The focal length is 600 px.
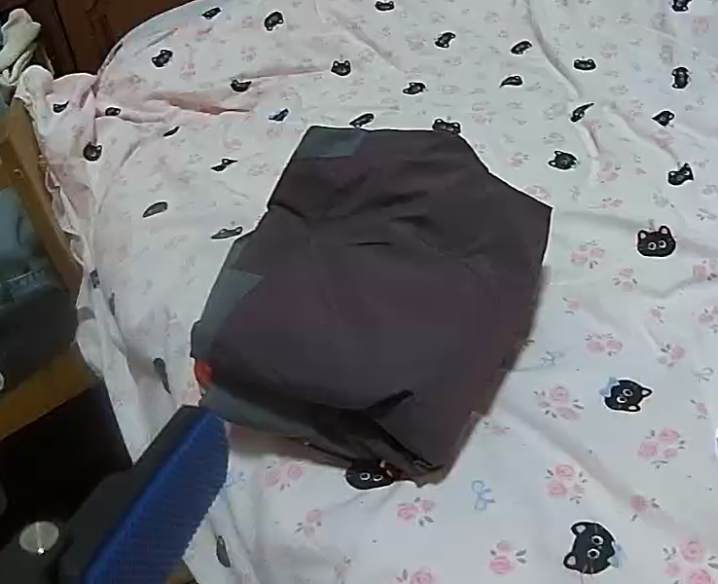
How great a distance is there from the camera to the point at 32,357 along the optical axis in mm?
137

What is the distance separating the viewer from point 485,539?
0.300m

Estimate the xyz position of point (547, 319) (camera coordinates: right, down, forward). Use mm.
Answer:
(135, 21, 417)

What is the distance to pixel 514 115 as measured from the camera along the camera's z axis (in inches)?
25.64

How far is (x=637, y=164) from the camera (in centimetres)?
53.7

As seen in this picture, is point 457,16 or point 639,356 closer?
point 639,356

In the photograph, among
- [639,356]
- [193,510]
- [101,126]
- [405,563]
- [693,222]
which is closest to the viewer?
[193,510]

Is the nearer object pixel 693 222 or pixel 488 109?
pixel 693 222

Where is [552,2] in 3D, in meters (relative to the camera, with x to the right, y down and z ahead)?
(0.285, -0.444, 0.806)

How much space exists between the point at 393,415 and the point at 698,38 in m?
0.661

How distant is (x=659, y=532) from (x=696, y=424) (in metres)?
0.079

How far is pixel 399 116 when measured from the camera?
27.96 inches

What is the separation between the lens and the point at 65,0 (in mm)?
983

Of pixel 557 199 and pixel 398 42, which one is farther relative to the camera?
pixel 398 42

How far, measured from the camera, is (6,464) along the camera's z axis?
694 millimetres

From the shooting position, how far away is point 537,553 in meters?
0.284

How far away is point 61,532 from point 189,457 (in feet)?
0.101

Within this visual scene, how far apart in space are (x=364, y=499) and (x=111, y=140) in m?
0.632

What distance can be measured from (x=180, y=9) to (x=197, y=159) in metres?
0.393

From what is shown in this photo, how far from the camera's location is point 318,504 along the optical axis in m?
0.355

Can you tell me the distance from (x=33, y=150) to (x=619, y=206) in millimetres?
689

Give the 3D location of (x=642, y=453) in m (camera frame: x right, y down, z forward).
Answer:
(0.159, 0.097, 0.309)

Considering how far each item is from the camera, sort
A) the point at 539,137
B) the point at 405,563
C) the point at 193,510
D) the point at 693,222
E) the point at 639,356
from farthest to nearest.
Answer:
the point at 539,137 → the point at 693,222 → the point at 639,356 → the point at 405,563 → the point at 193,510
